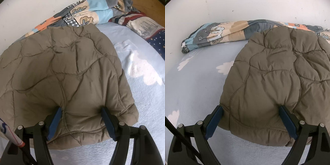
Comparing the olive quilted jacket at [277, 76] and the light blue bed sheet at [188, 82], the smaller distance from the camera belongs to the olive quilted jacket.
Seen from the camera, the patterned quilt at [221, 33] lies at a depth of 44cm.
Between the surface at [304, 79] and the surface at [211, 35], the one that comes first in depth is the surface at [304, 79].
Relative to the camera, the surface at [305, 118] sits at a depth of 8cm.
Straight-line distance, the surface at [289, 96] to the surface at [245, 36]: 47cm.
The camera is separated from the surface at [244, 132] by 10cm.
